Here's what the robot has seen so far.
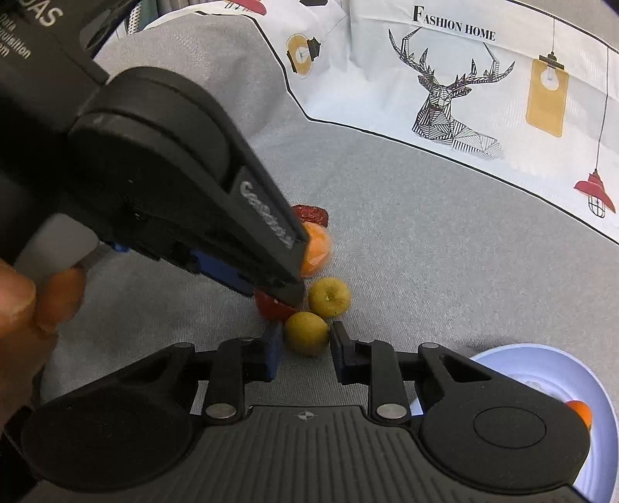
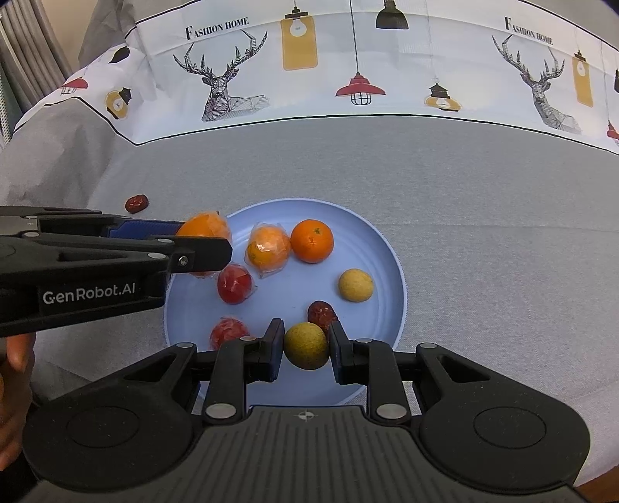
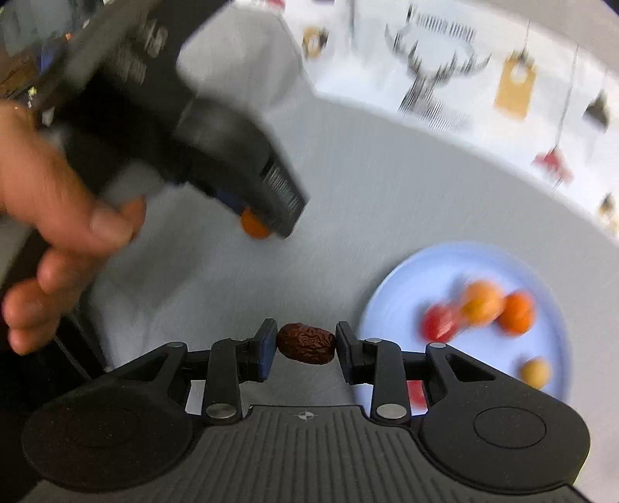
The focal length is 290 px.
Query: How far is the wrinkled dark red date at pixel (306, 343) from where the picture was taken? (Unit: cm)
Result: The depth is 13.3 cm.
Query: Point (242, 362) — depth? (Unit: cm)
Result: Point (242, 362) sits about 9.2 cm away.
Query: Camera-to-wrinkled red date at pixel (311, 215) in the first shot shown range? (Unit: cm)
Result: It's 22.7 cm away.
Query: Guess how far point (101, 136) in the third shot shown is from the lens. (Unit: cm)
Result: About 7.4 cm.
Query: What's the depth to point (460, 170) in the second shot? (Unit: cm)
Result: Its depth is about 30.6 cm.
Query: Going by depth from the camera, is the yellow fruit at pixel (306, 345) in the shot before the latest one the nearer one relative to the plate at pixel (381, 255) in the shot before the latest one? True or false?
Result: true
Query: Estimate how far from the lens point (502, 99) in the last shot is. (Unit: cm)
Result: Point (502, 99) in the last shot sits about 34.5 cm away.
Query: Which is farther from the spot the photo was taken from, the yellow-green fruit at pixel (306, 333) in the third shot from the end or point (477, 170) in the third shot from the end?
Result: The farther one is point (477, 170) in the third shot from the end.
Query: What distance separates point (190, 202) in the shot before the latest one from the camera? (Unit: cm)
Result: It's about 33.7 cm away.
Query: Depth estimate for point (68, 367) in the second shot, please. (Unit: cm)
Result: Approximately 23.1 cm.
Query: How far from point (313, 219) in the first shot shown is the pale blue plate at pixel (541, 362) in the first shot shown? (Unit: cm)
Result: Roughly 19.9 cm.
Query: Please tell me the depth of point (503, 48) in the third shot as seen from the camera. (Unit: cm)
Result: Its depth is about 30.5 cm.
